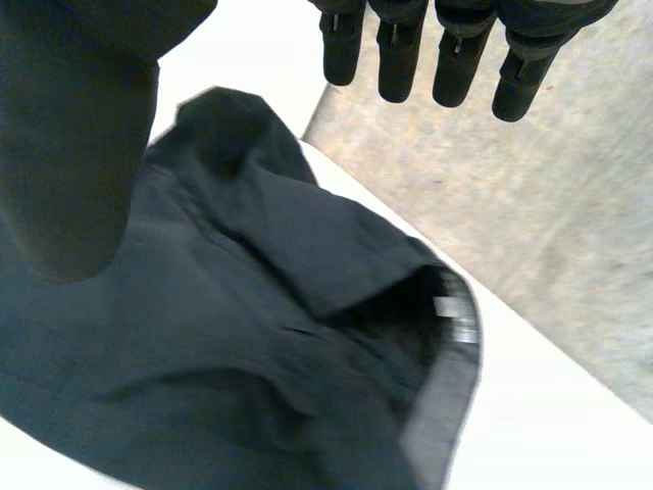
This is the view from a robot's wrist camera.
how far is pixel (x=281, y=313) from the small light tag at (x=449, y=307) in real life -> approx. 16.7 centimeters
Can you tell how far pixel (x=526, y=172) is from the camera? -> approx. 63.6 centimeters
Which is nearer in depth, the small light tag at (x=449, y=307) or pixel (x=281, y=313)? -> pixel (x=281, y=313)
Can you measure pixel (x=233, y=186) to pixel (x=498, y=194)? -> approx. 46.3 centimeters
